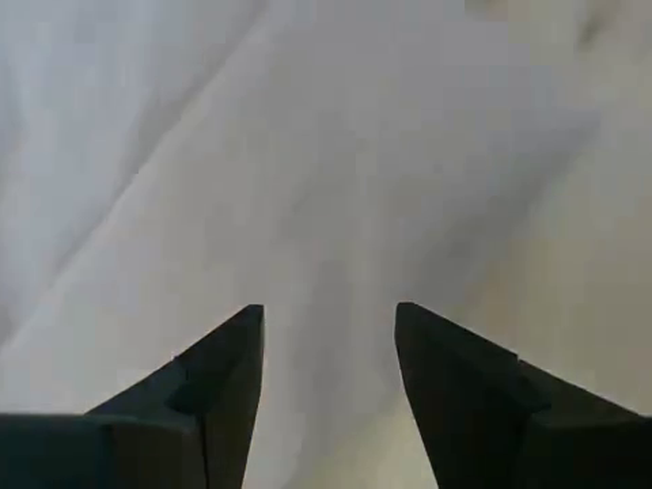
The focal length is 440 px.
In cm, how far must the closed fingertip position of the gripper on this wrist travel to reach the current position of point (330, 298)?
3.7

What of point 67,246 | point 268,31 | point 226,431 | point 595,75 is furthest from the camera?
point 67,246

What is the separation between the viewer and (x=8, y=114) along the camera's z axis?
175 mm

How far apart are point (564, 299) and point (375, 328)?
5.5cm

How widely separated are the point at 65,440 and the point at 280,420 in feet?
0.424

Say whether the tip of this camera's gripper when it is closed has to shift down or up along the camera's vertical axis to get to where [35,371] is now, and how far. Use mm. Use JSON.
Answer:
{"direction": "down", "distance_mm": 34}

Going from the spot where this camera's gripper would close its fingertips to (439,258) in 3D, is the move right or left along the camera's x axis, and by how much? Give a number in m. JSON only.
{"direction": "right", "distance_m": 0.033}

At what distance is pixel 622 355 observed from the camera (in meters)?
0.129

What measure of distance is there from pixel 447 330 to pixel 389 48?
9.3cm

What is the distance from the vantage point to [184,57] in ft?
0.509

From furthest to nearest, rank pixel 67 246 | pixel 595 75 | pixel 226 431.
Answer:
pixel 67 246, pixel 595 75, pixel 226 431

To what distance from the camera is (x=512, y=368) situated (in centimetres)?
7.3

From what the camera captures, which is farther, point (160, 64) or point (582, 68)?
point (160, 64)

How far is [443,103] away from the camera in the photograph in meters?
0.136

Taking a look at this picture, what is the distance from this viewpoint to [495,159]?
0.439 feet

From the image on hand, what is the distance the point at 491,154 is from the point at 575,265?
40 millimetres

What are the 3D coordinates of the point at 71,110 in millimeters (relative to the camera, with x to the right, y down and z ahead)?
(-101, -53, 167)

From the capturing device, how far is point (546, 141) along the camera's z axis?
130 millimetres

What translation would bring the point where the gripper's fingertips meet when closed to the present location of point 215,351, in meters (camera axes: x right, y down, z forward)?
(-0.021, -0.002, -0.034)

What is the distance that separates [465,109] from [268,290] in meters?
0.085

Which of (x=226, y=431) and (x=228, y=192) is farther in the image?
(x=228, y=192)

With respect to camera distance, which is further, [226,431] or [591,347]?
[591,347]

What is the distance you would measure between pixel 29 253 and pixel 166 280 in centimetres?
6.7

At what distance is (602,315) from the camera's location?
129 mm

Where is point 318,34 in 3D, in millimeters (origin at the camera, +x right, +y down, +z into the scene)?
(-3, -68, 144)

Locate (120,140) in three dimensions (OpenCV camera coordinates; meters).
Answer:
(-0.079, -0.040, 0.163)

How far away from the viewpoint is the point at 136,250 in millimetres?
163
